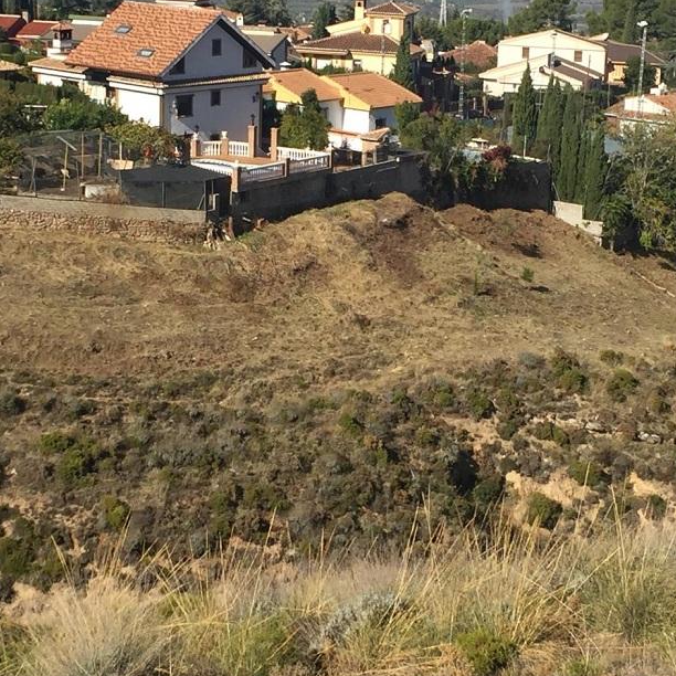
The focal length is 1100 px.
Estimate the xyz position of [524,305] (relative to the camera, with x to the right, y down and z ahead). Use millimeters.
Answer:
(4583, -802, 26923)

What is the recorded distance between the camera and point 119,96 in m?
33.6

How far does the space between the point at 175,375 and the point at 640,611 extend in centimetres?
1446

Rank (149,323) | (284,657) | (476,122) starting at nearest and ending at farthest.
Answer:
(284,657)
(149,323)
(476,122)

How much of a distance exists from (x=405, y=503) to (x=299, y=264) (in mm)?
9452

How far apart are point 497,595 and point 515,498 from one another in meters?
11.5

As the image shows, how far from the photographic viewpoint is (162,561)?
1572 centimetres

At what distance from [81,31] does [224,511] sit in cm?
4018

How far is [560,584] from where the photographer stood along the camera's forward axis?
8.42 metres

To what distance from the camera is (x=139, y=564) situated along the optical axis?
13.6m

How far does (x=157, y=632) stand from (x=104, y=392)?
13.3 m

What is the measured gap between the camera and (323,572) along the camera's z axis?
9.05m

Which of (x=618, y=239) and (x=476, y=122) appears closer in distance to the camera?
(x=618, y=239)

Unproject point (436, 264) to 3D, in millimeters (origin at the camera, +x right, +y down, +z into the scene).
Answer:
(2567, -1907, 28401)

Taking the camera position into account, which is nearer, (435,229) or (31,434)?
(31,434)

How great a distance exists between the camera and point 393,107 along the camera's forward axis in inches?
1740

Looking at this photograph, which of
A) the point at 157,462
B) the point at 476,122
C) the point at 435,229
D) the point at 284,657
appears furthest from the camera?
the point at 476,122

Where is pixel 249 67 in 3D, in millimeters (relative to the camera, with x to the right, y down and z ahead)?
(-2904, -8823, 35739)

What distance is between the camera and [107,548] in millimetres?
15915

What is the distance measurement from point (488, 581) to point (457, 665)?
91cm

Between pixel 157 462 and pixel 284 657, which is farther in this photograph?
pixel 157 462

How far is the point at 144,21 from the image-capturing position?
34.9 meters

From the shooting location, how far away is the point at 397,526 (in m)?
17.8
